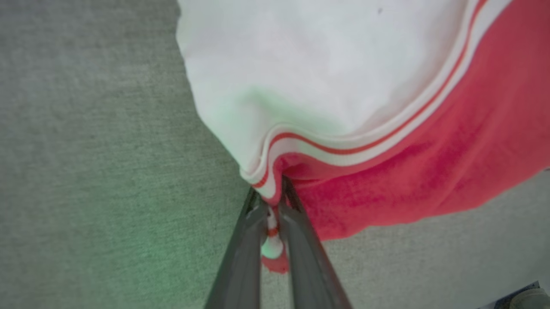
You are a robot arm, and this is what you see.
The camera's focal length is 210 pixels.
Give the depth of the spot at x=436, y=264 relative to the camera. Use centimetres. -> 12.3 cm
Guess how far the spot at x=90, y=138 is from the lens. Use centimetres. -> 7.2 cm
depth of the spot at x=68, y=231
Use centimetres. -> 7.6 cm
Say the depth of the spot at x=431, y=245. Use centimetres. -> 11.7 cm
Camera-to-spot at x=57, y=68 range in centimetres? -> 6.7 cm
